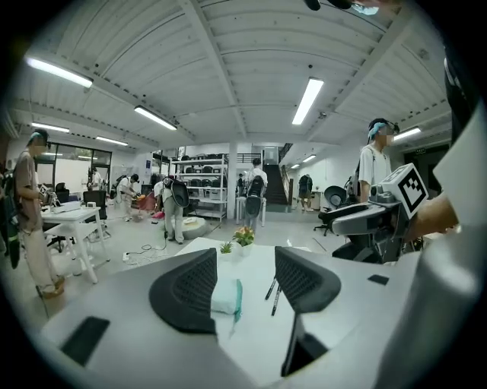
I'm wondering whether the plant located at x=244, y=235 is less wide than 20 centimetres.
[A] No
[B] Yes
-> [B]
